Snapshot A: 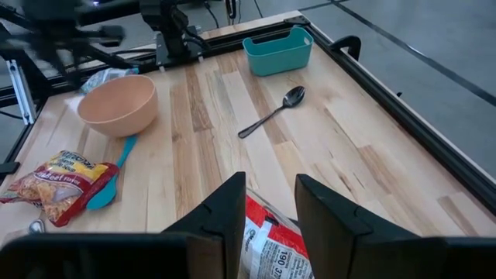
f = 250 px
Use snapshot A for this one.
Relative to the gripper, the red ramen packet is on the left.
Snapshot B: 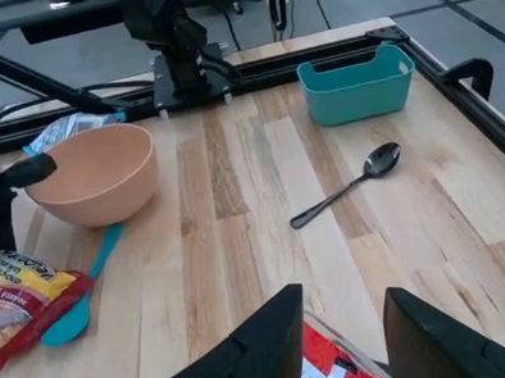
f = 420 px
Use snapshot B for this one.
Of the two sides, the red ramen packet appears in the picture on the left.
